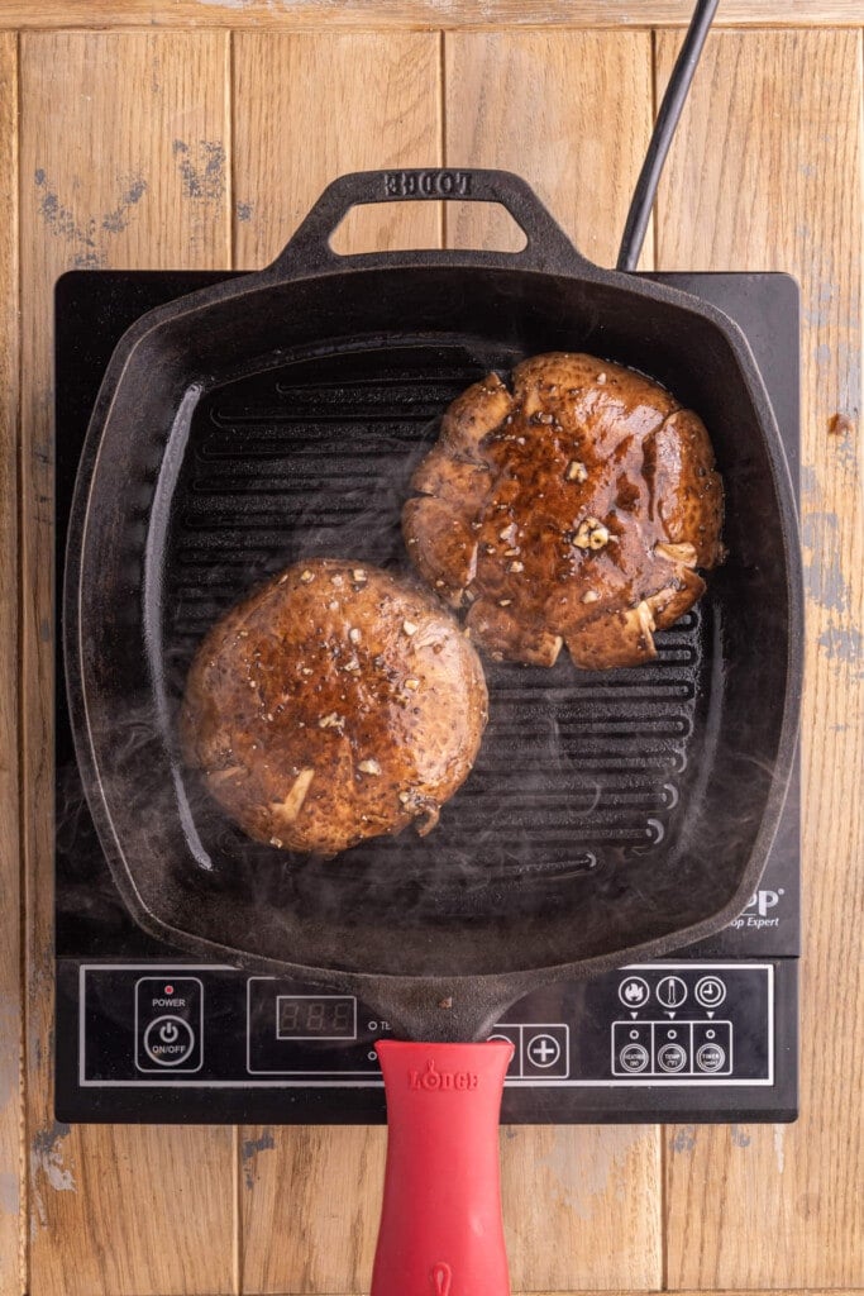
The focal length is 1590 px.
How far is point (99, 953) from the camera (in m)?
0.603
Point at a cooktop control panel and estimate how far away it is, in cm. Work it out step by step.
Pixel: (344, 1032)
Endpoints: (75, 1042), (786, 1042)
Span in pixels = 786 - 75 = 711 px
Actual span ~ 27.1 cm
Distance = focal length * actual span / span in pixels = 1590 * 27.1 / 711 = 60.6 cm
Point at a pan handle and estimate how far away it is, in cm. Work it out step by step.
Pixel: (428, 191)
Endpoints: (301, 224), (552, 219)
Span in pixels = sqrt((552 - 301)**2 + (224 - 219)**2) = 251 px
Actual span ~ 8.6 cm
Distance = focal length * actual span / span in pixels = 1590 * 8.6 / 251 = 54.5 cm
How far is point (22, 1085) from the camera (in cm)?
64.2
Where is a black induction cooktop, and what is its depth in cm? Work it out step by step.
Pixel: (328, 1042)
Endpoints: (56, 660), (774, 1120)
Span in pixels = sqrt((774 - 56)**2 + (1120 - 660)**2) = 853 px
Actual span ~ 32.5 cm
Distance = focal length * actual span / span in pixels = 1590 * 32.5 / 853 = 60.6 cm
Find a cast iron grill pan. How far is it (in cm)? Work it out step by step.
Pixel: (330, 477)
Endpoints: (247, 276), (602, 963)
Span in pixels = sqrt((602 - 247)**2 + (963 - 276)**2) = 773 px
Actual span ~ 29.5 cm
Distance = focal length * actual span / span in pixels = 1590 * 29.5 / 773 = 60.7 cm
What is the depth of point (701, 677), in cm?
61.0
